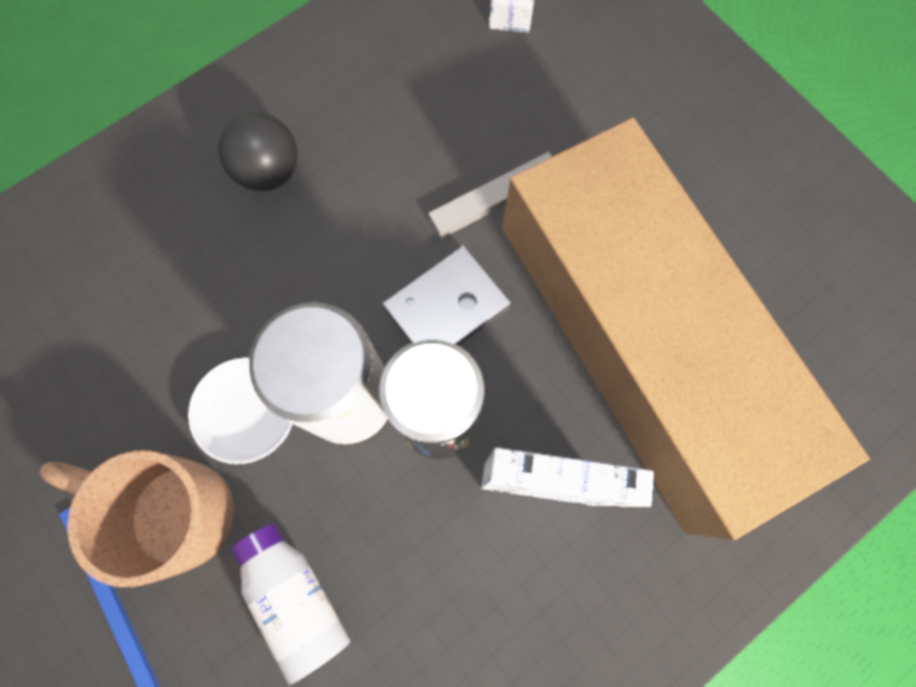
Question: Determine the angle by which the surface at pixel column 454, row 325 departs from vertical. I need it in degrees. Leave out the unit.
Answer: 90

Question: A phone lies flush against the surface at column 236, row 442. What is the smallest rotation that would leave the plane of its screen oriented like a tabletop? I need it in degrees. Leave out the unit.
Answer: 1

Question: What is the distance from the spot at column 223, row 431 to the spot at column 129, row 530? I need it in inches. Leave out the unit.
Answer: 3.4

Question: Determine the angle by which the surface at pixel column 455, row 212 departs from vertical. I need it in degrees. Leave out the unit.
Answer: 89

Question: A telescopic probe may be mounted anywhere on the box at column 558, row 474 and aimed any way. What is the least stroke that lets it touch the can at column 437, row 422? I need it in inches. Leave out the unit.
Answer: 0.7

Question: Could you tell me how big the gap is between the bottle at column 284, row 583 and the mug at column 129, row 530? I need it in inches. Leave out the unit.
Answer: 0.5

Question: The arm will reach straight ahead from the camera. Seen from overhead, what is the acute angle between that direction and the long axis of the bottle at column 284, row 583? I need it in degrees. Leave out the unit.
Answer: 32

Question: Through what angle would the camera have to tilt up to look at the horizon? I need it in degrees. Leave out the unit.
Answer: 76

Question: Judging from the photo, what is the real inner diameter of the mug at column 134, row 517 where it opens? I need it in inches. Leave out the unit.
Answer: 2.6

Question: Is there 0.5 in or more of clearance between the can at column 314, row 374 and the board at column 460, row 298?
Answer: yes

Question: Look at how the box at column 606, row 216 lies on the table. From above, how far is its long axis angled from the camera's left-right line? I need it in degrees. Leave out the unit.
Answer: 62

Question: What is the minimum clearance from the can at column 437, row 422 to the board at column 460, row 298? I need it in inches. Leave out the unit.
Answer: 0.5

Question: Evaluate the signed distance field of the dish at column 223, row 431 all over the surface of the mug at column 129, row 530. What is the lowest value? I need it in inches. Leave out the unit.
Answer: 0.3

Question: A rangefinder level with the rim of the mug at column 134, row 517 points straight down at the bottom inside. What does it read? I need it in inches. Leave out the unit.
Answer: 2.4

